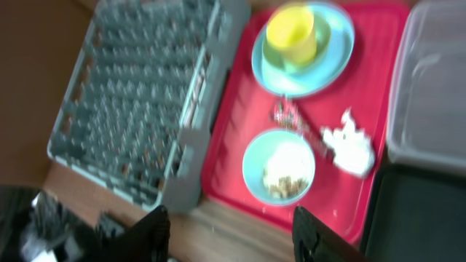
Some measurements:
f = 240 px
Prompt: From the camera's view, which side of the gripper is the yellow cup on, left or right?
Response: Right

Prompt: Would shifting the gripper to the right, as the camera sees it, shrink its sideways misalignment with the yellow cup?
Response: Yes

